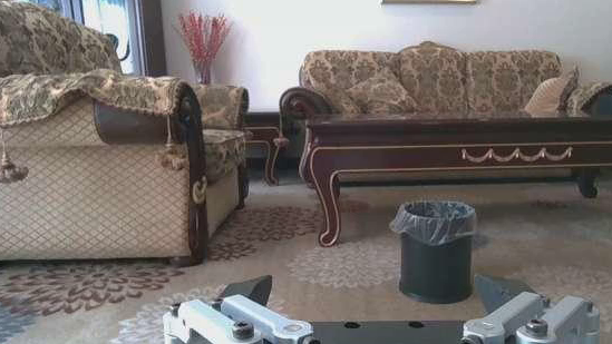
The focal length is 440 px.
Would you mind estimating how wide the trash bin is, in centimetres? 20 centimeters.
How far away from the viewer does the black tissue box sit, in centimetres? 194 centimeters.
